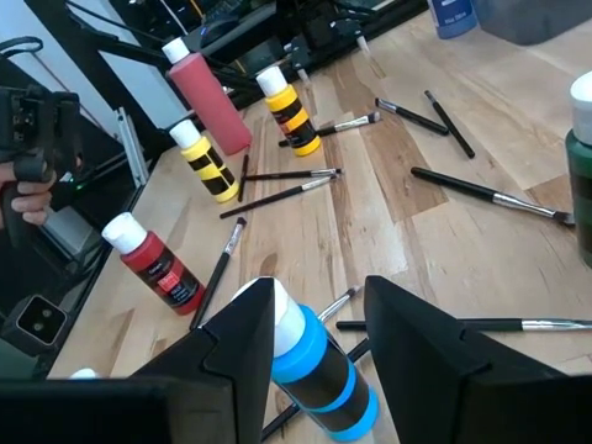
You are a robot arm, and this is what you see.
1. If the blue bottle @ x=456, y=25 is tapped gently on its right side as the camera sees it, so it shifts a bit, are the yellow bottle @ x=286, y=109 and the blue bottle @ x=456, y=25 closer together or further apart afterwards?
closer together
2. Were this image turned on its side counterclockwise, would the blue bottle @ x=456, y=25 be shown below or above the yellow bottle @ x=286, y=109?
above
